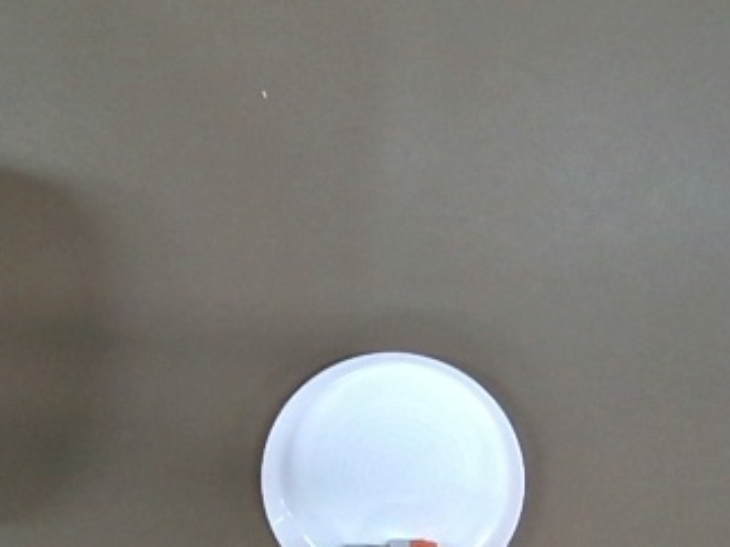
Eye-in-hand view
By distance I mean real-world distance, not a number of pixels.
est. distance the spot at pixel (416, 322) to the spot at pixel (280, 512) = 17 cm
range the spot at pixel (68, 70) to the spot at pixel (282, 150) = 16 cm
measured distance the spot at pixel (380, 365) to the spot at pixel (30, 228) = 27 cm
the spot at pixel (416, 322) depth = 61 cm
the spot at pixel (282, 150) camera range = 61 cm
